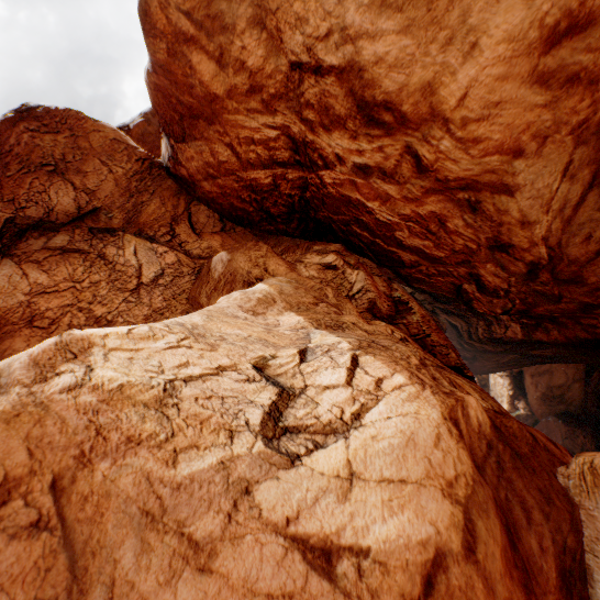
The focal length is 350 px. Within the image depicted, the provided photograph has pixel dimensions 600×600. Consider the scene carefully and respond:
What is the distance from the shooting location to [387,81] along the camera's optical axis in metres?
10.4

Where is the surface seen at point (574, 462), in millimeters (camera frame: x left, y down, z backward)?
(-4711, 2816, -6260)

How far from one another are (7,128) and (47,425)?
22291mm

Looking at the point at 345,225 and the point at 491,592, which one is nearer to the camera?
the point at 491,592

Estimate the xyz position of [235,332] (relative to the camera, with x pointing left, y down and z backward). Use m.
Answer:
(1.53, 0.78, -8.19)

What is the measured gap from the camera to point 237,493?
4530 mm

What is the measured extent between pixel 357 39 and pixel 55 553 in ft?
41.5

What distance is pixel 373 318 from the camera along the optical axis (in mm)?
13947

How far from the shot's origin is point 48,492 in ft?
13.2

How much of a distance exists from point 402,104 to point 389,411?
356 inches

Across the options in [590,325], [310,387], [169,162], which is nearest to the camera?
[310,387]

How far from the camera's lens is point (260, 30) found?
37.0 feet

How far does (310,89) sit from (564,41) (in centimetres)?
671

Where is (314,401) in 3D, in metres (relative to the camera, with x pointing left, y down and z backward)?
(-0.25, 1.79, -6.10)

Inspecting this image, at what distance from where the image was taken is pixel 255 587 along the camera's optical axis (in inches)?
155

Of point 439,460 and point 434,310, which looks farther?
point 434,310

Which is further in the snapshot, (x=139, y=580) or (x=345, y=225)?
(x=345, y=225)

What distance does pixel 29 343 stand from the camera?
12.2m

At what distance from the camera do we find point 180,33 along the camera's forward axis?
38.6 ft

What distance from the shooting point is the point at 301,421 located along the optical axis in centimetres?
583

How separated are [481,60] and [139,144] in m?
23.9

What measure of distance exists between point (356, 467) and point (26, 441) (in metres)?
4.46

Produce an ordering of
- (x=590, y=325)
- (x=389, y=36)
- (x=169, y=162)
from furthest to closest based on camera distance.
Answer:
(x=169, y=162) → (x=590, y=325) → (x=389, y=36)
